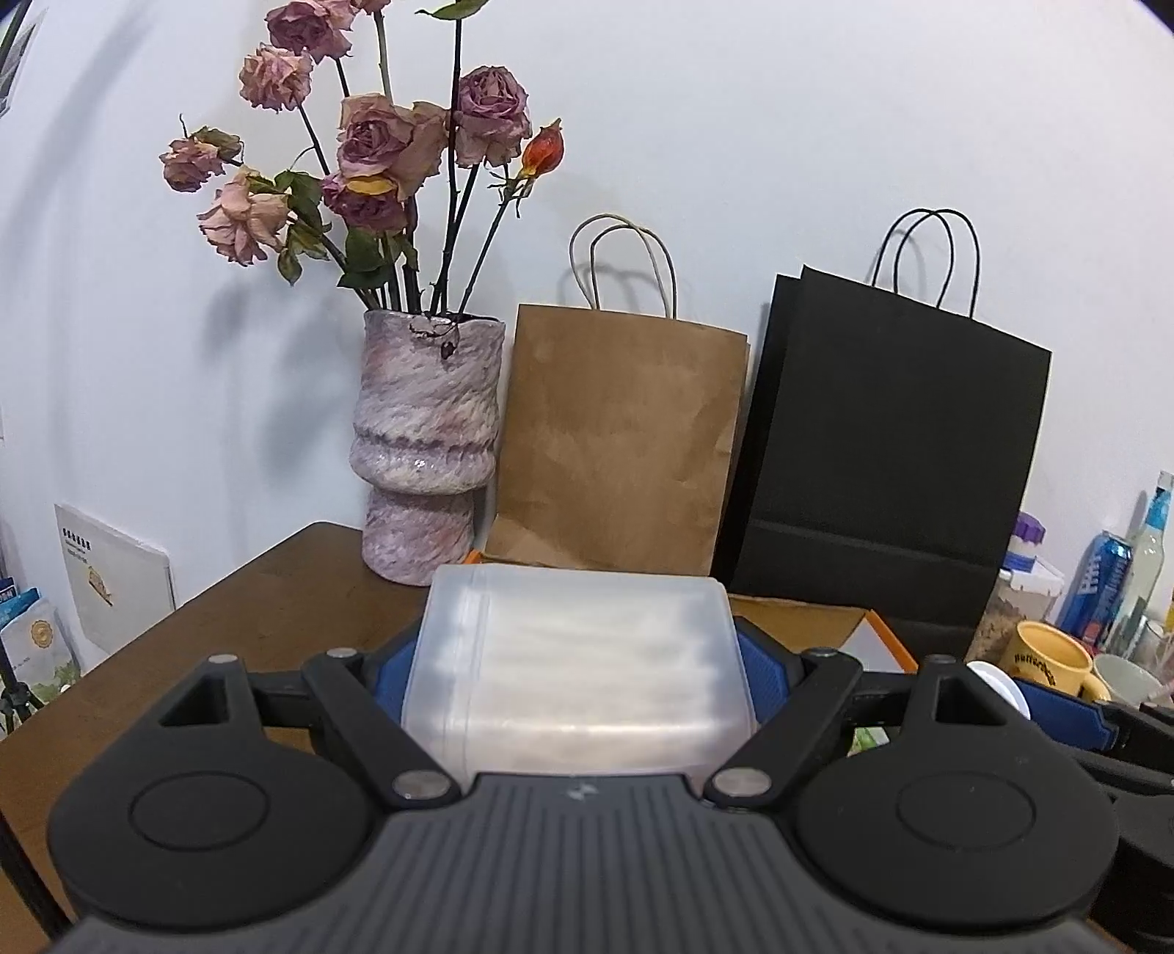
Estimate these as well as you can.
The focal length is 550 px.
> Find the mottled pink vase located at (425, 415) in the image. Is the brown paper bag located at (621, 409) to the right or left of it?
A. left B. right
B
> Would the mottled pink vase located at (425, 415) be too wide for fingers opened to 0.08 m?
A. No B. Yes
B
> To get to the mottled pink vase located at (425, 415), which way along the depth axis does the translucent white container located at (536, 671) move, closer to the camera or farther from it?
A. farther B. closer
A
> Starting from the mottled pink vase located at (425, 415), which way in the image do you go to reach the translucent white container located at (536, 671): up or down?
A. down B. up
A
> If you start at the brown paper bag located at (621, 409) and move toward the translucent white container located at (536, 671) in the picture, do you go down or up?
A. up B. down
B
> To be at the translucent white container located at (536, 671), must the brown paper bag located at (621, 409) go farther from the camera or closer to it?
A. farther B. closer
B
